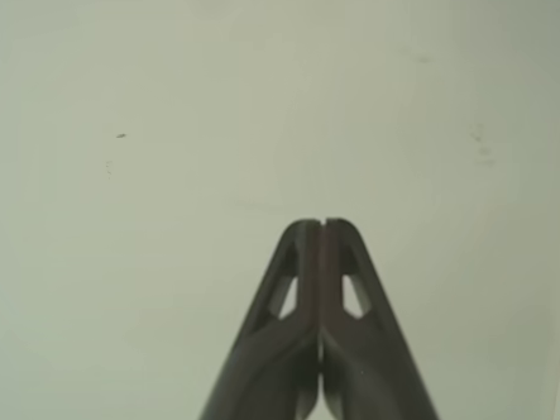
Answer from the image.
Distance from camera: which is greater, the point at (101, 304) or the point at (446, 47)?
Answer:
the point at (101, 304)
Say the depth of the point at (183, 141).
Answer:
65.5 cm
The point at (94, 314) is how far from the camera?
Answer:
73.7 cm
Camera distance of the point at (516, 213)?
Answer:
69.5 cm
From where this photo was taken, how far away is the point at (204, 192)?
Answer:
67.9 cm
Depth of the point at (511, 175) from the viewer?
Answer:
67.6 cm
